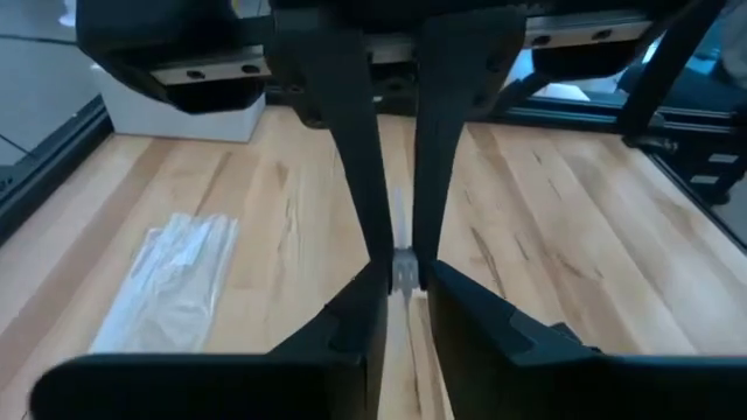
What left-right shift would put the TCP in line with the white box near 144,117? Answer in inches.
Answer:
left 11.1 inches
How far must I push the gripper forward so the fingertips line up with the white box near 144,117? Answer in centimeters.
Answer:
35.0 centimeters
